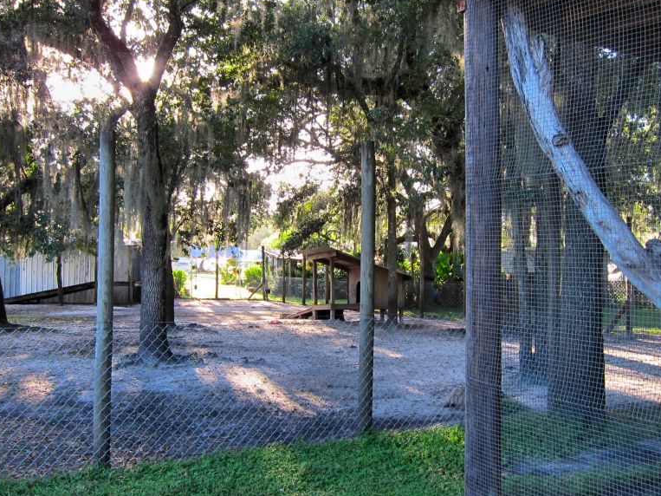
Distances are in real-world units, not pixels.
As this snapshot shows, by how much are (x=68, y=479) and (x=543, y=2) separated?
3901 millimetres

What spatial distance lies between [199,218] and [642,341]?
11.7 metres

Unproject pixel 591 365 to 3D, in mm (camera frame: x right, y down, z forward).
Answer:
(1734, 781, 3849)

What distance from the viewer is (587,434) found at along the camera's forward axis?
3471 millimetres

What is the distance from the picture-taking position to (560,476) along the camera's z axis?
3320mm

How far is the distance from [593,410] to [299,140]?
11020mm

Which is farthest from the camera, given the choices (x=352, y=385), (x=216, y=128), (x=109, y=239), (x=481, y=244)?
(x=216, y=128)

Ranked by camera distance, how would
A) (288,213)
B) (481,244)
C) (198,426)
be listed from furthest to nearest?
1. (288,213)
2. (198,426)
3. (481,244)

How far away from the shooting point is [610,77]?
3603 mm

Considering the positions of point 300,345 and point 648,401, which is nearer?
point 648,401

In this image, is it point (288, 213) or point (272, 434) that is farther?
point (288, 213)

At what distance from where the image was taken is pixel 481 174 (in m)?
3.26

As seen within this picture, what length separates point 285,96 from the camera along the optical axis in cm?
1138

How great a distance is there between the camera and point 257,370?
26.9ft

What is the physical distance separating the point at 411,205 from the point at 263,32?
5923mm

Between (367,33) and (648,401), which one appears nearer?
(648,401)

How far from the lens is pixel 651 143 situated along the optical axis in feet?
10.6

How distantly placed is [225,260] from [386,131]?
27.6 meters

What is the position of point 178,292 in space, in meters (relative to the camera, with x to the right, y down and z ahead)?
(-6.38, 1.87, 25.42)

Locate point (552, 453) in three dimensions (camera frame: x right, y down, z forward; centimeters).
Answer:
(130, 120, 342)

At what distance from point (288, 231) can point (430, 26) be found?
15723 millimetres

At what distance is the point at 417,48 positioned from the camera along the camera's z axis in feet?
28.4

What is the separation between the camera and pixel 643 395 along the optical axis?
4.76 m
